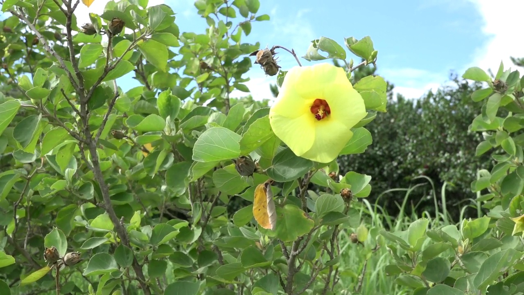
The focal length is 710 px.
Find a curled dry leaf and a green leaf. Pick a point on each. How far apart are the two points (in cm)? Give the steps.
Curled dry leaf: pixel (265, 206), depth ~ 64.4 cm
Green leaf: pixel (216, 145), depth ~ 61.6 cm
Gap in the image plane ~ 6.9 cm
Depth gap = 64.4 - 61.6 = 2.8 cm
Distance = sqrt(gap in the image plane**2 + depth gap**2) = sqrt(6.9**2 + 2.8**2) = 7.4 cm
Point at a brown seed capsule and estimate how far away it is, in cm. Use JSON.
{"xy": [267, 61], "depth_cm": 69.5}
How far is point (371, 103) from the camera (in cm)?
61.9
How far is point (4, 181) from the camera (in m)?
0.917
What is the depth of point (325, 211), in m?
0.700
